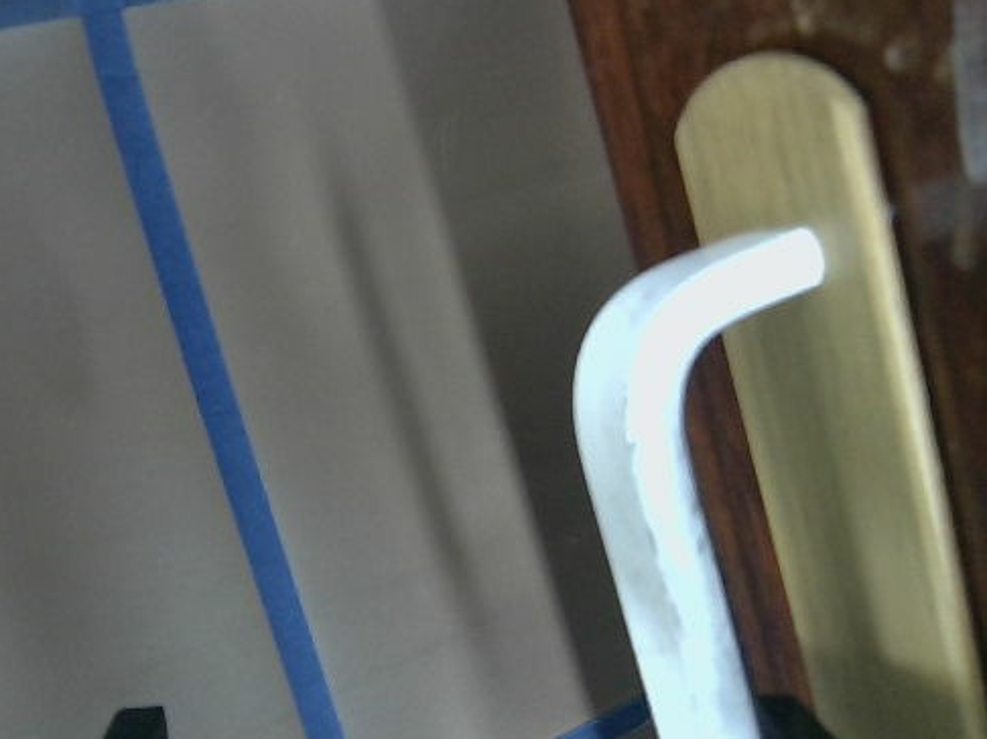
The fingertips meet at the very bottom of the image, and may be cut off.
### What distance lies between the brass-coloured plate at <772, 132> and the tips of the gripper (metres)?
0.110 metres

